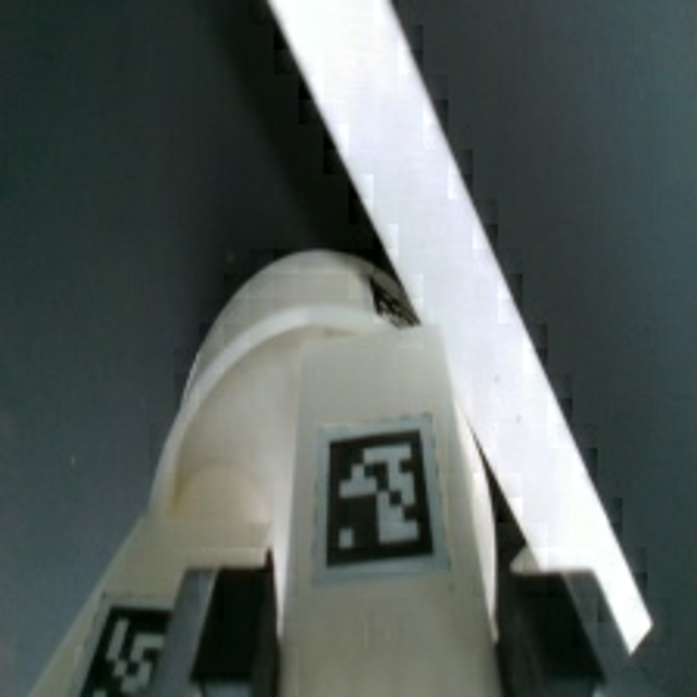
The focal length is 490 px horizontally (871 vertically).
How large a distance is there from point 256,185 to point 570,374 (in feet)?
0.367

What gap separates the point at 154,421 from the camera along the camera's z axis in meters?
0.162

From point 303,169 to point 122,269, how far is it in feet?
0.189

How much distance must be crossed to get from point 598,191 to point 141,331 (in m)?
0.147

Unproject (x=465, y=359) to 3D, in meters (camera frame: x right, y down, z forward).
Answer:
(0.030, 0.003, 0.132)

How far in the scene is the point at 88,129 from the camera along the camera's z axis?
5.55 inches

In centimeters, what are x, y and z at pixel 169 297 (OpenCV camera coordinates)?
(-5.7, -0.8, 15.3)

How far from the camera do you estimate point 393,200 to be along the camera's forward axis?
121 millimetres

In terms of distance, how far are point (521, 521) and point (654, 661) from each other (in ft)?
0.338

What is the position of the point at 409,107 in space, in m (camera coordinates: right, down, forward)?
(0.013, -0.031, 0.117)

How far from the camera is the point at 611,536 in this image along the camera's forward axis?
15.0 cm

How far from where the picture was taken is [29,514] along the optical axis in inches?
6.52

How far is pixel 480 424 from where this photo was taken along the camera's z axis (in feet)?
0.450

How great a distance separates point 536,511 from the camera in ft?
0.477

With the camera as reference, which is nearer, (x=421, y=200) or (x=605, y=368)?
(x=421, y=200)

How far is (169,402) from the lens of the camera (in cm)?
16.1

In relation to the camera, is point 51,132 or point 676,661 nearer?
point 51,132

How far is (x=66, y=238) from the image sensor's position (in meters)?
0.147

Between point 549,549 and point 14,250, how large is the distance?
16.8 centimetres

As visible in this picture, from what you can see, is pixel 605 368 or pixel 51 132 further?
pixel 605 368

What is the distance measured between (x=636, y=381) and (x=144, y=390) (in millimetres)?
167

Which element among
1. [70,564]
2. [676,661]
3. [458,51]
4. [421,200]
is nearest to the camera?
[421,200]

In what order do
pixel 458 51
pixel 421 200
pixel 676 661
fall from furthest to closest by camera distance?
1. pixel 676 661
2. pixel 458 51
3. pixel 421 200
